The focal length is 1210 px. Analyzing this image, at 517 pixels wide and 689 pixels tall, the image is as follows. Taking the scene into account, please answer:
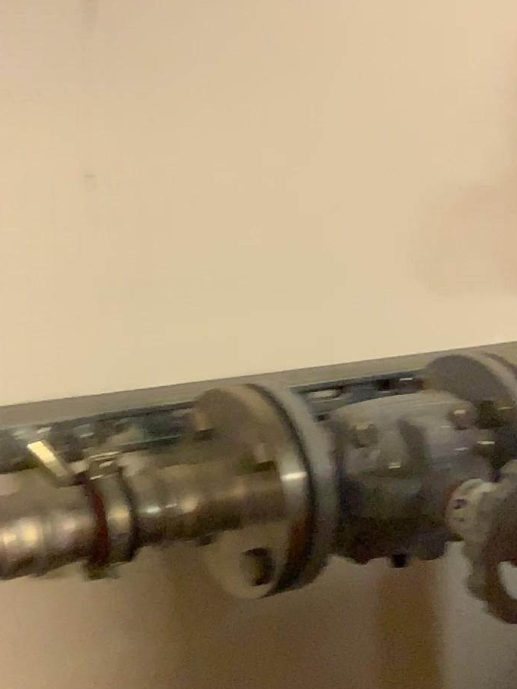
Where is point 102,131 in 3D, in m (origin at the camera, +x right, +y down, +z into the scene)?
(-0.13, -0.18, 1.01)

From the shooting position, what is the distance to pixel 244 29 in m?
1.06

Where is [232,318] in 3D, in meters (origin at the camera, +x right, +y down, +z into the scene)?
(-0.02, -0.02, 1.11)

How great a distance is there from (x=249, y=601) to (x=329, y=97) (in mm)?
477

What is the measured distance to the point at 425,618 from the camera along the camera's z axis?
1.30 m

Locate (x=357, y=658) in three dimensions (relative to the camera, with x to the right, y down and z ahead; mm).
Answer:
(104, 330, 1258)

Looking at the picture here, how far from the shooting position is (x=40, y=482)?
0.83m

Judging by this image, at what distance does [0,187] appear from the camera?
0.96m

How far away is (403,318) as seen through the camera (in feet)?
3.95

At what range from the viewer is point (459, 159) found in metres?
1.20

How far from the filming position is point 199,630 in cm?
115

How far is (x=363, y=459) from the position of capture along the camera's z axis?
910 millimetres

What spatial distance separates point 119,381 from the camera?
106cm
